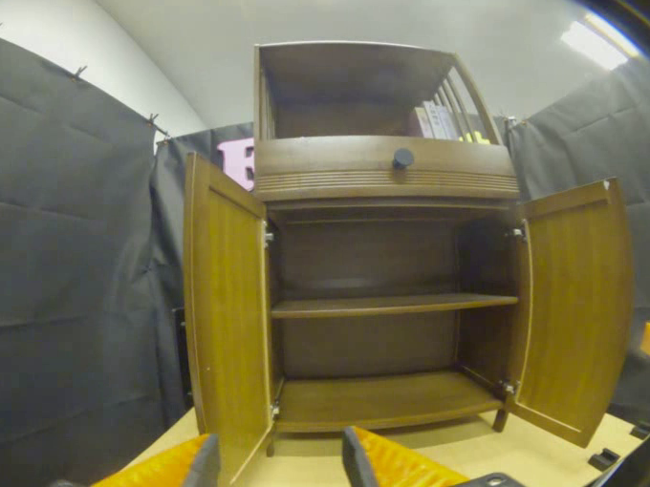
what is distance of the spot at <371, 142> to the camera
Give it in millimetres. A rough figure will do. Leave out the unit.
630

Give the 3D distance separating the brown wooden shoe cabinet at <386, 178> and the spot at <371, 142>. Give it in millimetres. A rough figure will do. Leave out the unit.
99

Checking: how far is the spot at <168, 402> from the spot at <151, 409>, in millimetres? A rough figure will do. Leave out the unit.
95

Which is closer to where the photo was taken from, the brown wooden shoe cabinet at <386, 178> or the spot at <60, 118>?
brown wooden shoe cabinet at <386, 178>

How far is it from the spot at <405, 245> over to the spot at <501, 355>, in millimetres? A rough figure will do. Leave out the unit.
467

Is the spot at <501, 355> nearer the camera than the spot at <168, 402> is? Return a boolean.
True

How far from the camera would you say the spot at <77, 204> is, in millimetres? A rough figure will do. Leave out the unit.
891

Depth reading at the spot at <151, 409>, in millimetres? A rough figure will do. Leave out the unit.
954

